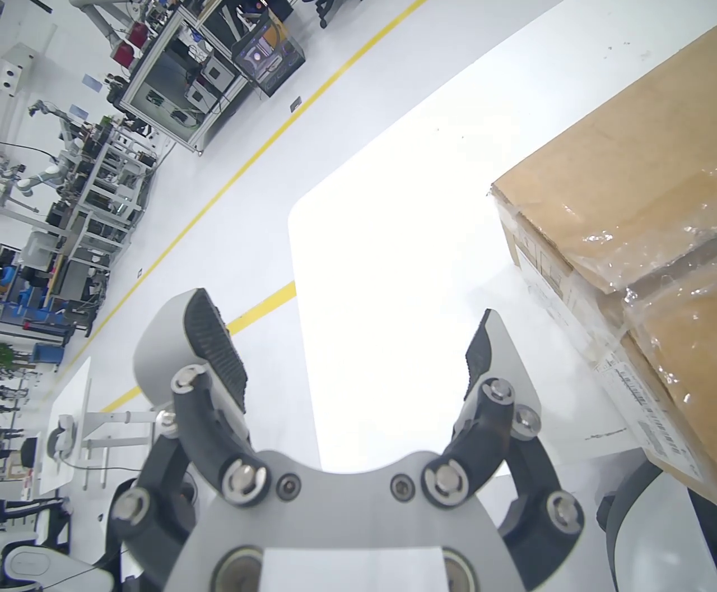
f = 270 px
Is pixel <284, 329> further back in the scene than pixel <440, 198>?
a. Yes
b. No
-> a
Work out how far pixel <492, 397> is from the camera's viewpoint.
a. 2.6 centimeters
b. 8.1 centimeters
c. 4.6 centimeters
d. 1.5 centimeters
-> b
I need the actual distance from pixel <492, 397> to pixel <126, 338>, not the on-screen one.
a. 232.9 centimeters
b. 973.2 centimeters
c. 604.2 centimeters
d. 375.1 centimeters
-> d
which is nearer, pixel <126, 338> or pixel <428, 444>
a. pixel <428, 444>
b. pixel <126, 338>
-> a
Which sits closer to the camera, pixel <148, 81> or pixel <576, 51>, in this frame?
a. pixel <576, 51>
b. pixel <148, 81>
-> a
So how far is pixel <284, 329> from pixel <440, 198>?
a. 487.3 centimeters
b. 120.4 centimeters
c. 242.2 centimeters
-> b
